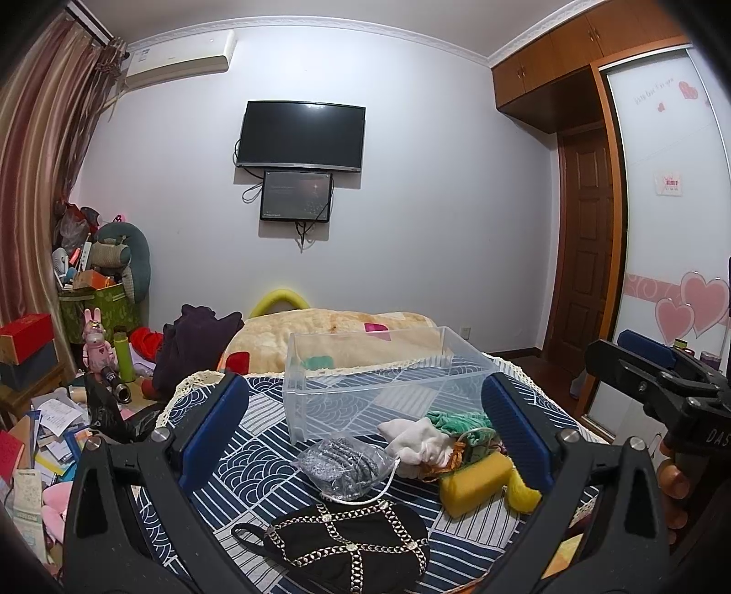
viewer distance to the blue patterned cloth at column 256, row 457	0.25 meters
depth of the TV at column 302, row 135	1.38 meters
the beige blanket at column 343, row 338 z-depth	0.42 meters
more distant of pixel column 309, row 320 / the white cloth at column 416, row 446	pixel column 309, row 320
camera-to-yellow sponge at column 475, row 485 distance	0.18 meters
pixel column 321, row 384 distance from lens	0.41 meters
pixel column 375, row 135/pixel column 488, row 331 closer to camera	pixel column 375, row 135
